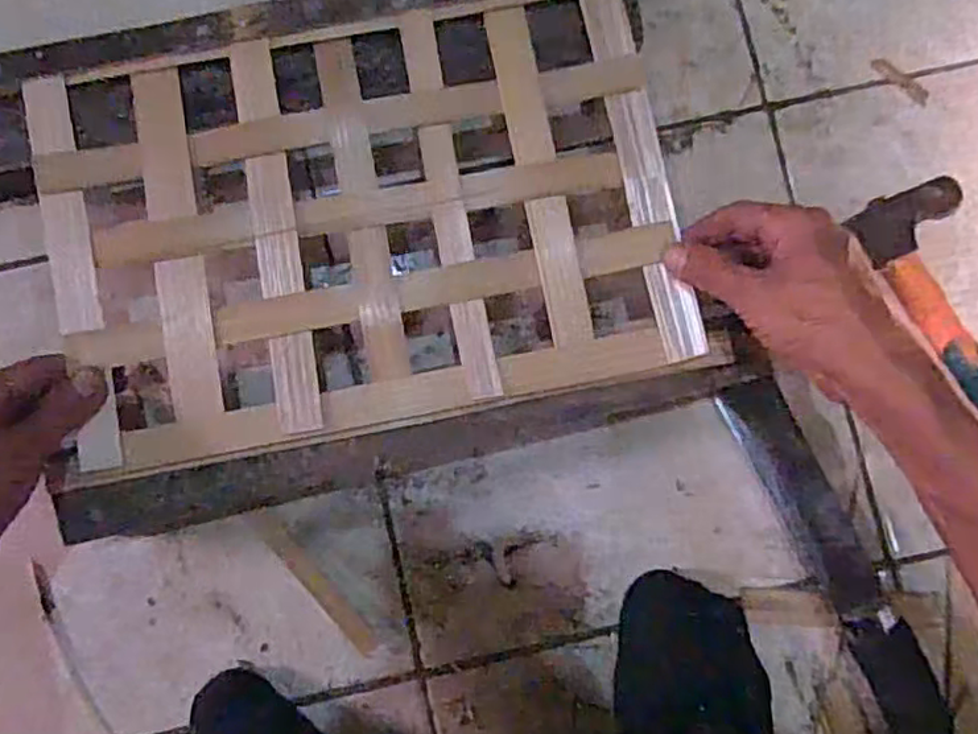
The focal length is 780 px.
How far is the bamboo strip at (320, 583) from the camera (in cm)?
48.3
